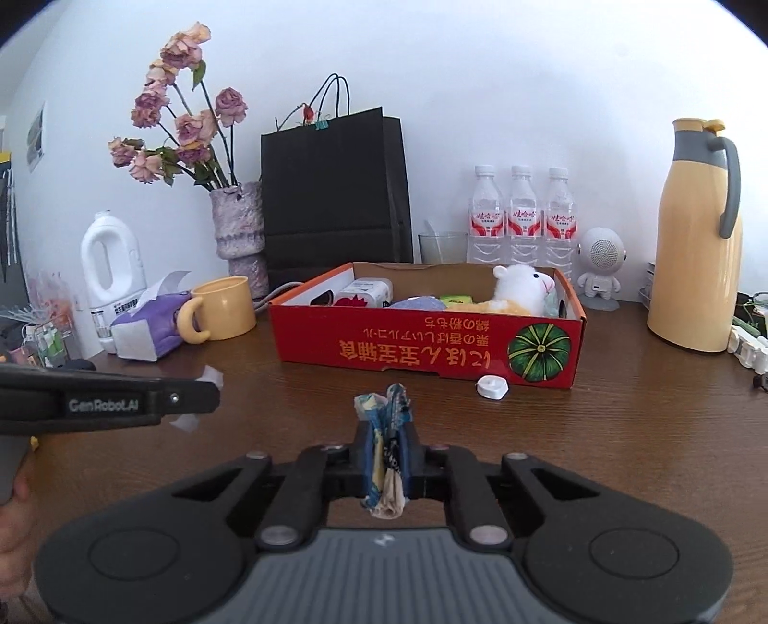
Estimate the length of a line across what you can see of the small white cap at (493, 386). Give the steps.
Actual size ~ 3.0 cm
Opposite edges: (476, 383), (508, 390)
Size in pixels = sqrt((508 - 476)**2 + (390 - 383)**2) = 33 px
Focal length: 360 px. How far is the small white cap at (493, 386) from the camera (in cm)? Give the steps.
Depth = focal length * actual size / size in pixels = 360 * 3.0 / 33 = 32.7 cm
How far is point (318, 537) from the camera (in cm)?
5.5
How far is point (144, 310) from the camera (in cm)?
42.4
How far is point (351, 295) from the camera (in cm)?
51.6
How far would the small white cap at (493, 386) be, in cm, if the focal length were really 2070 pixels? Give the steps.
Depth = focal length * actual size / size in pixels = 2070 * 3.0 / 33 = 188.2 cm
